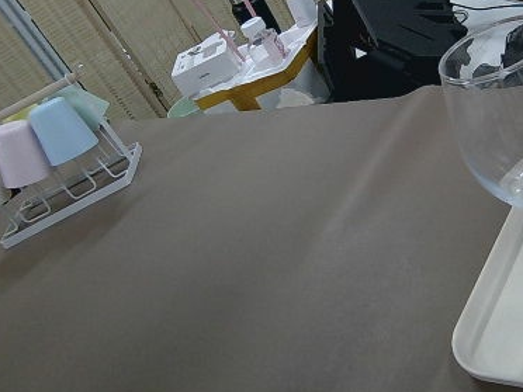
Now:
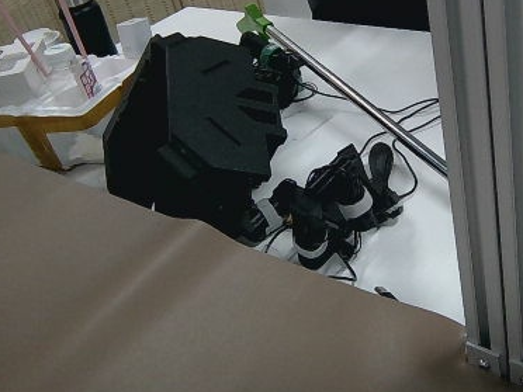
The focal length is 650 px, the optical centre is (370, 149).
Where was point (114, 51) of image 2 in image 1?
[285, 29]
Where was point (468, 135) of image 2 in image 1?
out of view
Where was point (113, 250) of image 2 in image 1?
[362, 127]
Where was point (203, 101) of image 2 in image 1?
[390, 15]
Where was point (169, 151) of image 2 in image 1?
[378, 53]
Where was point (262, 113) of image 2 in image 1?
[439, 17]
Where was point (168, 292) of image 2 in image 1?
[424, 132]
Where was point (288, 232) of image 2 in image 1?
hidden
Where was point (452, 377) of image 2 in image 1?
out of view
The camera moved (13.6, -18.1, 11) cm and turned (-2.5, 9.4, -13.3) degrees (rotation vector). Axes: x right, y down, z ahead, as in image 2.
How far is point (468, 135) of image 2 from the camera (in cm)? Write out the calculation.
Same point in image 1: out of view, so can't triangulate
Depth by eye ≈ 36.8 cm
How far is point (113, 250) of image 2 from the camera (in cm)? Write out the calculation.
Same point in image 1: (362, 127)
Lens distortion: small
With the camera's turn undone = (362, 127) rotated by (2.5, -9.4, 13.3) degrees = (264, 84)
Shift in y = 84 − 250 = -166 px
Pixels from centre = 84 − 149 = -65 px
Depth = (focal length × move down − pixels from centre × move ahead) / shift = (650 × (-18.1) − (-65) × 11) / (-166) = (-11765 − (-715)) / (-166) = -11050 / (-166) = 66.6 cm
